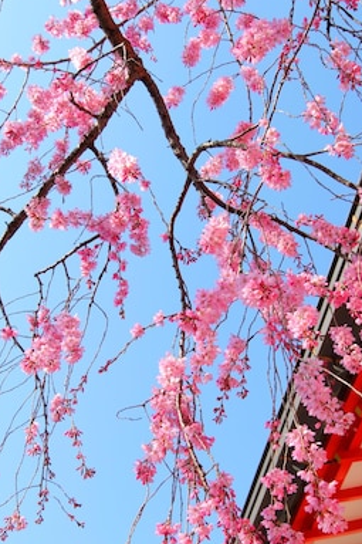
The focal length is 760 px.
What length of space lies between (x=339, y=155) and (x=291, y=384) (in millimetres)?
1123

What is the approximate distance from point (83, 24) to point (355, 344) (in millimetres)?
2115

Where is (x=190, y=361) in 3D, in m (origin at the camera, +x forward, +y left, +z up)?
(2.84, -0.04, -0.34)

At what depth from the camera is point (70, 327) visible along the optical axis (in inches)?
139

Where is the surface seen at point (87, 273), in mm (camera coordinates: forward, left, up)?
(3803, 471, -7)

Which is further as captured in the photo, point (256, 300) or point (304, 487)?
point (304, 487)

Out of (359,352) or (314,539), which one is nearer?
(359,352)

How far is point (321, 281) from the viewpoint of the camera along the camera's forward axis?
3.45 meters

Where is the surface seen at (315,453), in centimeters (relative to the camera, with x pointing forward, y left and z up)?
(314, -56, -75)

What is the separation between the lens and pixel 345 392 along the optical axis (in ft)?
12.9

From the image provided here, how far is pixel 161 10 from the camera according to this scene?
425 centimetres

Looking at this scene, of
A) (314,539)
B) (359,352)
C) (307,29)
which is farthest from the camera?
(314,539)

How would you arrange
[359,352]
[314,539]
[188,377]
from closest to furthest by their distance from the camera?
[188,377] → [359,352] → [314,539]

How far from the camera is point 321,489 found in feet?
9.49

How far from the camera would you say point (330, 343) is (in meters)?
3.66

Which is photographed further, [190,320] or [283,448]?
[283,448]

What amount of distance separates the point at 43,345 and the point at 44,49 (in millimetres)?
1895

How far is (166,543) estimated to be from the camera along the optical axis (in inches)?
120

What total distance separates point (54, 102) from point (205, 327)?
163cm

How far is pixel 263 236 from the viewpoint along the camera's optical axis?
3045 mm

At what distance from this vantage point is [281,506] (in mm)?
3823

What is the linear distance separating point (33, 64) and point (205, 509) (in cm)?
210

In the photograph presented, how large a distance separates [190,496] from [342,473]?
1400 mm
